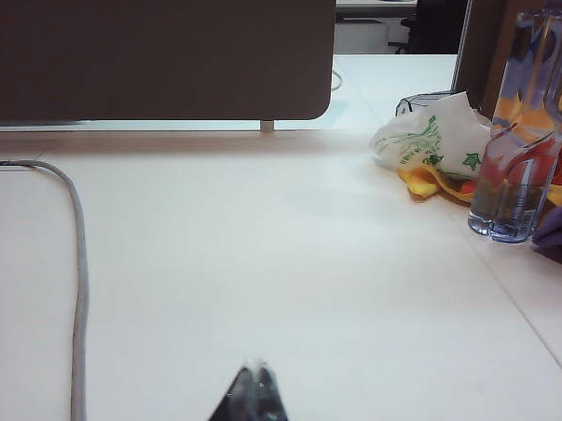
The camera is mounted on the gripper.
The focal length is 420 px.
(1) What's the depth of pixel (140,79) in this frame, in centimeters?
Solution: Its depth is about 62.6 cm.
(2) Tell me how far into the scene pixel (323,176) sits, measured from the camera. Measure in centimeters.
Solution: I'd estimate 53.3 cm.
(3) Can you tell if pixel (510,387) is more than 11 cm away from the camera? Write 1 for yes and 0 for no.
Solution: 1
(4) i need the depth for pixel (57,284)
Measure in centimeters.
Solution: Close to 35.9 cm.
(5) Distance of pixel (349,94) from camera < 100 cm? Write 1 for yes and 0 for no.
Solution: 1
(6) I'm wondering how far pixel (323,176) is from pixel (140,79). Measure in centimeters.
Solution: 31.2 cm
